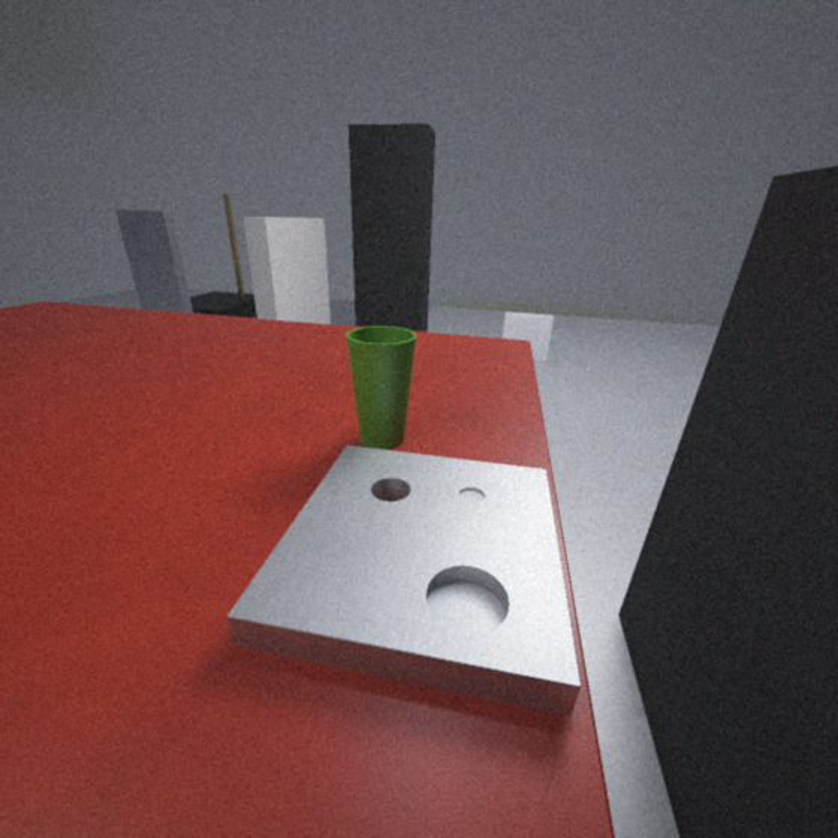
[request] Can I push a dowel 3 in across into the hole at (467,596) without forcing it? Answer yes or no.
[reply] No.
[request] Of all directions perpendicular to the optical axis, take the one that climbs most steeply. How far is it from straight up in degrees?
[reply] 26 deg.
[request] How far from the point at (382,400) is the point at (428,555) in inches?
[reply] 7 in.
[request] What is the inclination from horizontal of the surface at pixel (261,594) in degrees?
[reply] 0 deg.
